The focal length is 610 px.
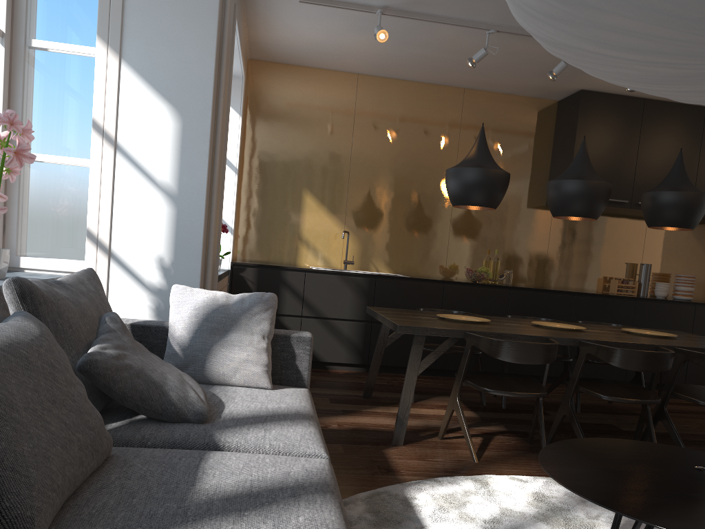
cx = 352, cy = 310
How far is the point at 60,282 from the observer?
216cm

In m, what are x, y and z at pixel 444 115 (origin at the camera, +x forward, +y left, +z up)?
(6.05, -0.91, 1.94)

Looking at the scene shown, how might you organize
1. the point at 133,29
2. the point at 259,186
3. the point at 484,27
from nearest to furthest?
the point at 133,29, the point at 484,27, the point at 259,186

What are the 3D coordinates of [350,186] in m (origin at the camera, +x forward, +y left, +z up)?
(5.99, 0.02, 1.22)

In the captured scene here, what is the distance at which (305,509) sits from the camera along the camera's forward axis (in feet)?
4.75

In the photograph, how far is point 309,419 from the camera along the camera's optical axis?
89.8 inches

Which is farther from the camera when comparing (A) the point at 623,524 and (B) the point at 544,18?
(A) the point at 623,524

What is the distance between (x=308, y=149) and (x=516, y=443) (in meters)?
3.55

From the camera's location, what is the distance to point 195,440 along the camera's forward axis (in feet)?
6.22

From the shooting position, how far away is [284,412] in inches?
89.6

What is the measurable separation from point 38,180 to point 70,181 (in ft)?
3.59

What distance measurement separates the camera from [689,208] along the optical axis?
12.9 feet

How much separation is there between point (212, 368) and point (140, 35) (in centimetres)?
169

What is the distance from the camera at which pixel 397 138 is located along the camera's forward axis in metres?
6.01

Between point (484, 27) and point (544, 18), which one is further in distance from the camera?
point (484, 27)

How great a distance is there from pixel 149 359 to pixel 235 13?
2.68 m

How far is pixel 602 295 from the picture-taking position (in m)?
5.72

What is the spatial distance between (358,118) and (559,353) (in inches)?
117

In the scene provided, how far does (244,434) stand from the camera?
1.97 m

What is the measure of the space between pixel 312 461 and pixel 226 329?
971mm

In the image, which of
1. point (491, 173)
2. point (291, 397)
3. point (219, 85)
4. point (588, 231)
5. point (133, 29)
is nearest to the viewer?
point (291, 397)

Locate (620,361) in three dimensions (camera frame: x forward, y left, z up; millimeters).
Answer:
(3291, -1450, -279)

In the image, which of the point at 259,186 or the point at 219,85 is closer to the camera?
the point at 219,85
